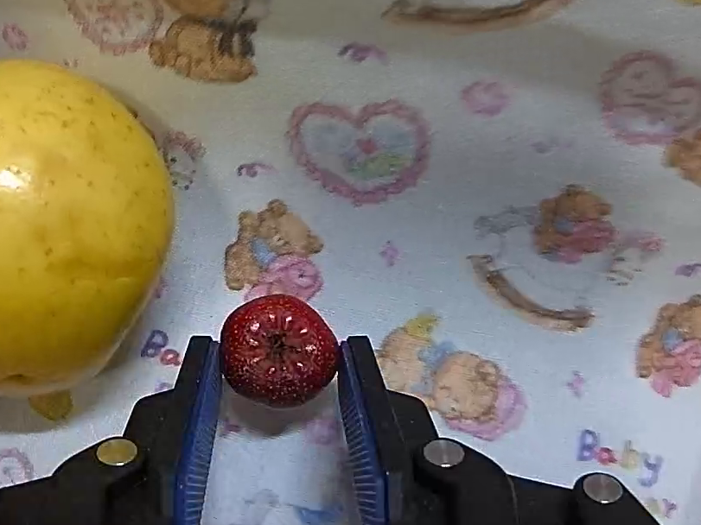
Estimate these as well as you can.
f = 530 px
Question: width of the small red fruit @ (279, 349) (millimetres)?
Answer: 26mm

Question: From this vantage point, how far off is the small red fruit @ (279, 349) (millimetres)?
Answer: 112mm

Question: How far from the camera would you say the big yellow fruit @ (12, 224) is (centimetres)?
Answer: 9.2cm

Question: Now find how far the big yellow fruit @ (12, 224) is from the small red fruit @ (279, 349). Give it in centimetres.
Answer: 6.1cm

